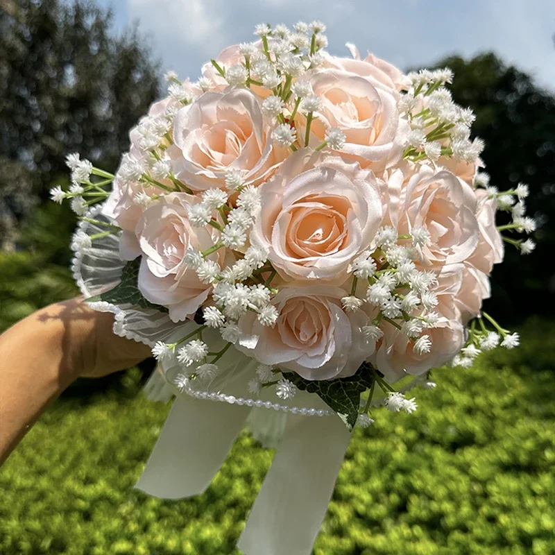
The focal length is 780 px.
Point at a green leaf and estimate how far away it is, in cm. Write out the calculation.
Pixel: (338, 392)
Endpoints: (284, 377), (359, 397)
Span in the image = √((359 − 284)² + (397 − 377)²) = 78 px
Real span ≈ 4.5 cm
Distance from the camera = focal length × real span ÷ span in the image = 780 × 4.5 ÷ 78 = 45.0 cm
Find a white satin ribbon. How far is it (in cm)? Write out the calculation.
Pixel: (191, 447)
Endpoints: (150, 494), (227, 403)
Span in the image = √((227 − 150)² + (494 − 403)²) = 119 px
Real span ≈ 8.9 cm
Distance from the camera = focal length × real span ÷ span in the image = 780 × 8.9 ÷ 119 = 58.3 cm
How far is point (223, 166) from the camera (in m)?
0.437
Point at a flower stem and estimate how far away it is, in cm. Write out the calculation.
Pixel: (308, 128)
Endpoints: (306, 146), (310, 112)
Span in the image = √((310 − 306)² + (146 − 112)²) = 34 px
Real span ≈ 1.9 cm
Distance from the camera = focal length × real span ÷ span in the image = 780 × 1.9 ÷ 34 = 43.6 cm
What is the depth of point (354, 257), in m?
0.422
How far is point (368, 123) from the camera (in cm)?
43.5
